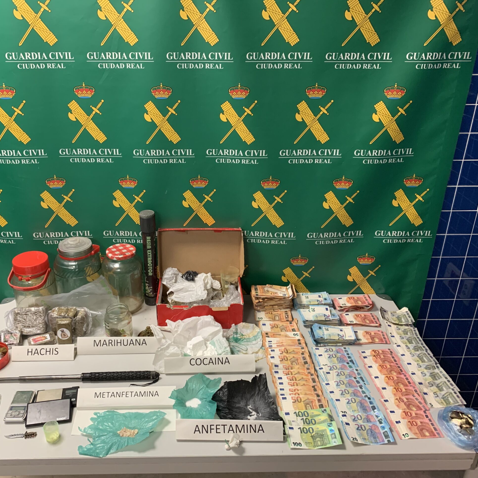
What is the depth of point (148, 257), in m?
1.87
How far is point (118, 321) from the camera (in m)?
1.71
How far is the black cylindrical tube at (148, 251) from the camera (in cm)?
189.9
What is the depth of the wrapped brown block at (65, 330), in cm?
173.6
